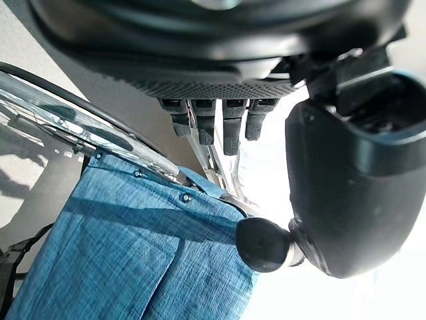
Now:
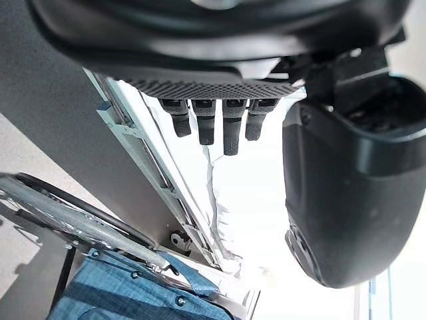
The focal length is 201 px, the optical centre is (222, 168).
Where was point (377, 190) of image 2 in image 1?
on the gripper
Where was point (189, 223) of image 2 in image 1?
[211, 166]
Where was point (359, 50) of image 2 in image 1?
on the gripper
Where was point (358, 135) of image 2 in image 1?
on the gripper
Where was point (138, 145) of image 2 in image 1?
hidden
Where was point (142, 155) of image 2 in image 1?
hidden
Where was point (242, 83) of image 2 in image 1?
on the gripper
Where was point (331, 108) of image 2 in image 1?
on the gripper
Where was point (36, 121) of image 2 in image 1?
hidden
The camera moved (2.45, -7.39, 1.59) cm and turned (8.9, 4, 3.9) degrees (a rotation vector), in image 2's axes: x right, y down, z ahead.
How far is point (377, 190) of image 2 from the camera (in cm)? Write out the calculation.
Same point in image 1: it moves with the camera, so can't triangulate
Depth by eye ≈ 5.0 cm
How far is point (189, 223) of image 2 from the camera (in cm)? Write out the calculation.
Same point in image 1: (211, 166)
Lens distortion: small
Corrected for the turn = (211, 166) rotated by (-8.9, -4, -3.9) degrees = (198, 199)
Parallax in y = 199 − 223 = -24 px
Pixels from centre = 199 − 168 = 31 px
Depth = (focal length × move down − pixels from centre × move ahead) / parallax = (201 × (-7.39) − 31 × 1.59) / (-24) = (-1485.39 − 49.29) / (-24) = -1534.68 / (-24) = 63.9 cm
